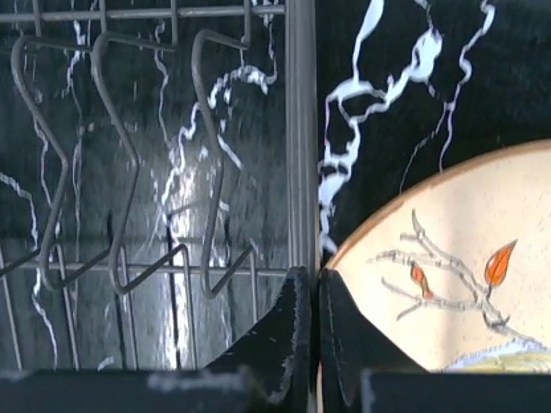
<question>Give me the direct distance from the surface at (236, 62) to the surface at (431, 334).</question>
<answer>151 mm.</answer>
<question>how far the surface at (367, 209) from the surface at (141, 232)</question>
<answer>112 mm.</answer>
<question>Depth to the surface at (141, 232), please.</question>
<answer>262 mm.</answer>
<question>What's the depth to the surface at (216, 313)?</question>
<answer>263 mm.</answer>
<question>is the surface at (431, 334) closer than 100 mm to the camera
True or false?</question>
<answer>False.</answer>
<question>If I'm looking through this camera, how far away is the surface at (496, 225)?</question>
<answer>213 mm.</answer>
